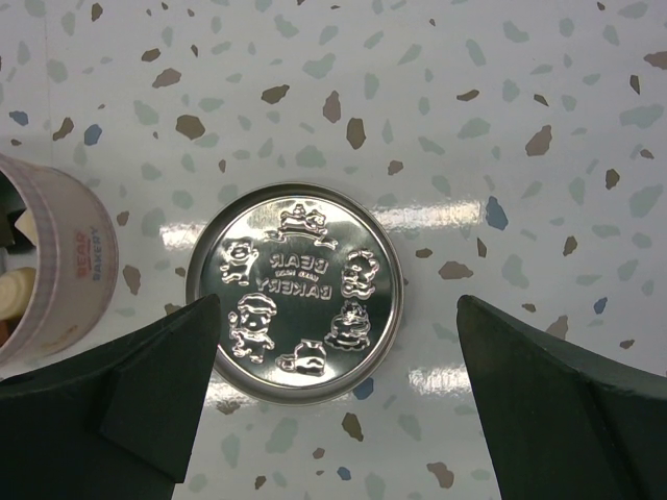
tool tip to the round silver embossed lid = 12.1 cm.
